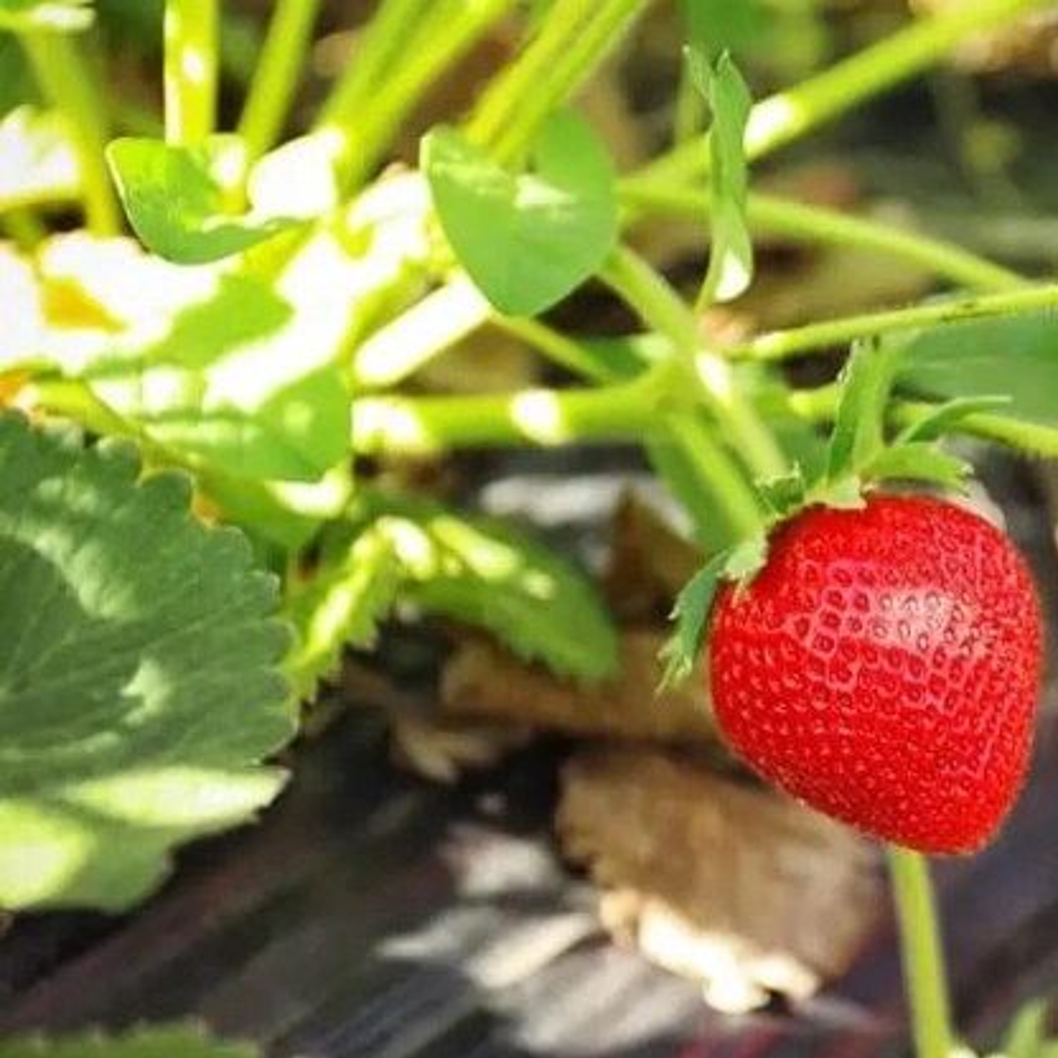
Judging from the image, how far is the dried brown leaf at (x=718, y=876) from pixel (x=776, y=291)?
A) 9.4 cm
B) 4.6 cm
A)
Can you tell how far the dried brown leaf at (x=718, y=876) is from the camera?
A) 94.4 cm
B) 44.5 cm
B)
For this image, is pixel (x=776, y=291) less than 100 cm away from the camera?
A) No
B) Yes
B)
